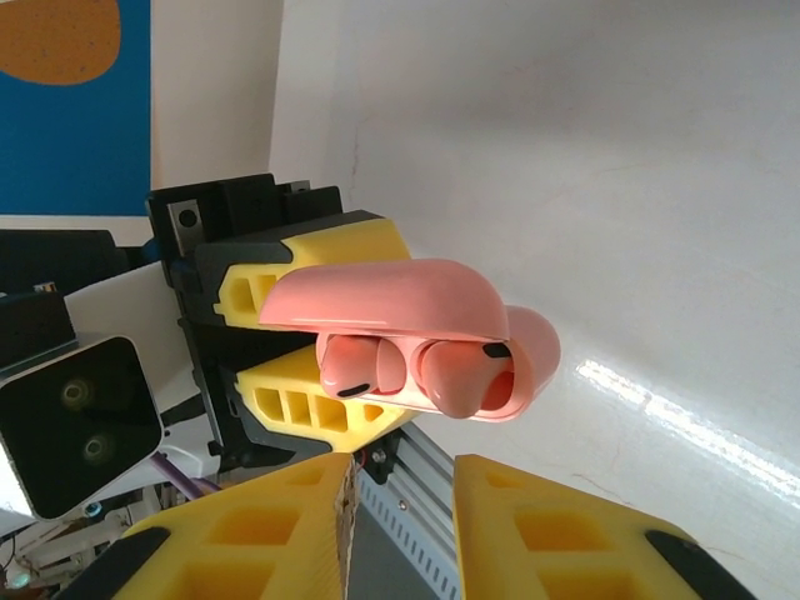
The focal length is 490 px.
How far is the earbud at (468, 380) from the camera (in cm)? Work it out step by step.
Actual span ≈ 1.6 cm
Endpoints: (421, 380), (498, 380)
Span in the image = 498 - 421 = 77 px
Depth = focal length · actual span / span in the image = 490 · 1.6 / 77 = 10.2 cm
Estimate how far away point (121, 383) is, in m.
0.147
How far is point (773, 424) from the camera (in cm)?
23.0
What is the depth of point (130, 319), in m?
0.163
